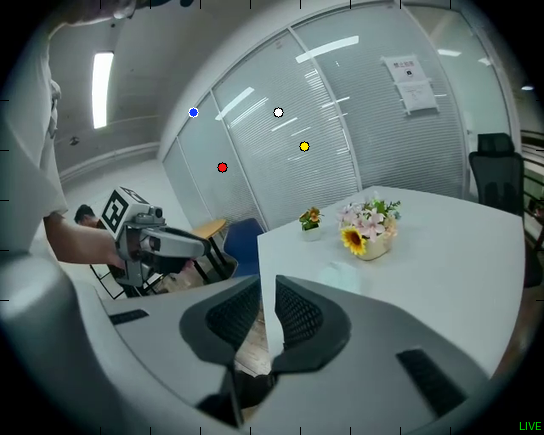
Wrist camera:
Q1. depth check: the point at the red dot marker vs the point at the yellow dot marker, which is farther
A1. point at the red dot marker

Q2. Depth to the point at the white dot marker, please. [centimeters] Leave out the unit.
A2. 100.2

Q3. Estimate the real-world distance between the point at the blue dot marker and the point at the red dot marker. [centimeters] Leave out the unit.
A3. 101.5

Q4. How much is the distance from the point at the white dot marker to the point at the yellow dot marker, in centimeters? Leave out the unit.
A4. 40.8

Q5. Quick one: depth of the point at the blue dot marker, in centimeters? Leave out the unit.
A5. 142.3

